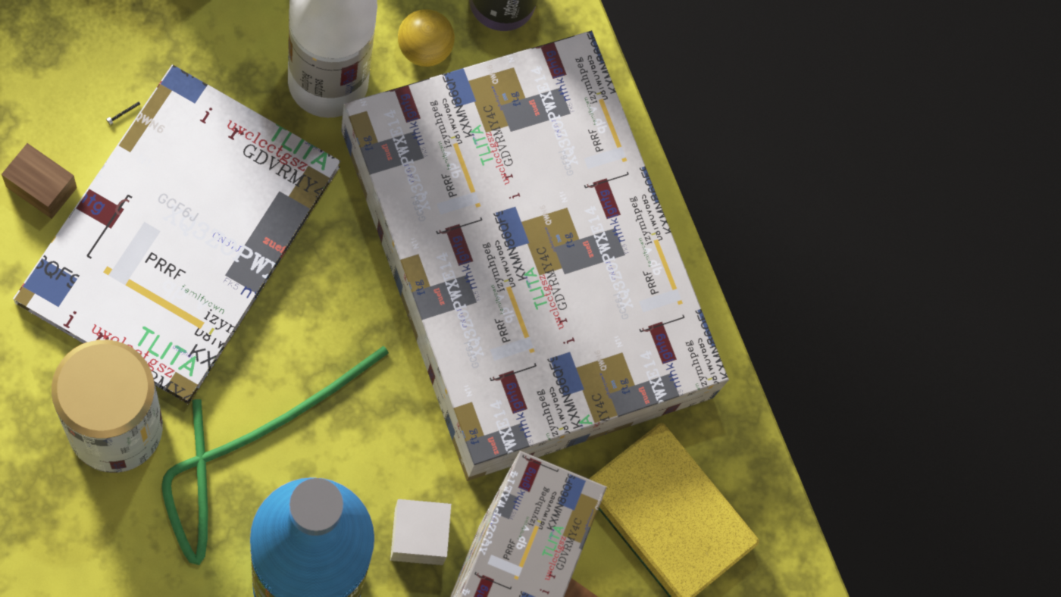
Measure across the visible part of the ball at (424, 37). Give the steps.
Physical size ≈ 4.1 cm
Endpoints: (398, 37), (454, 37)
Apparent size = 454 − 398 = 56 px
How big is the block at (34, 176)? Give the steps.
Physical size ≈ 4.6 cm
Endpoints: (12, 161), (66, 199)
Apparent size = √((66 − 12)² + (199 − 161)²) = 66 px
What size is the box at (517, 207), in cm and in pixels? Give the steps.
Physical size ≈ 28.3 cm
Endpoints: (467, 67), (599, 436)
Apparent size = √((599 − 467)² + (436 − 67)²) = 392 px
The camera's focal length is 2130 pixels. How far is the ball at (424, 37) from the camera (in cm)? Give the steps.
Depth = focal length × physical size ÷ apparent size = 2130 × 4.1 ÷ 56 = 155.9 cm
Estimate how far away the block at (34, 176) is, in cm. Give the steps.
Depth = focal length × physical size ÷ apparent size = 2130 × 4.6 ÷ 66 = 148.5 cm
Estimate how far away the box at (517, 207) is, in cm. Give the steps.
Depth = focal length × physical size ÷ apparent size = 2130 × 28.3 ÷ 392 = 153.8 cm
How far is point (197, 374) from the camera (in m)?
1.50
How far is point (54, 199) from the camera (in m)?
1.51
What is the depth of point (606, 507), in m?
1.50
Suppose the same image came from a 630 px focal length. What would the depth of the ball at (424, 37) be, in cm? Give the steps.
Depth = focal length × physical size ÷ apparent size = 630 × 4.1 ÷ 56 = 46.1 cm
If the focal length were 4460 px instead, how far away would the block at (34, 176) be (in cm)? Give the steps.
Depth = focal length × physical size ÷ apparent size = 4460 × 4.6 ÷ 66 = 310.8 cm
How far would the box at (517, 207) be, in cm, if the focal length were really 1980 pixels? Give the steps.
Depth = focal length × physical size ÷ apparent size = 1980 × 28.3 ÷ 392 = 142.9 cm
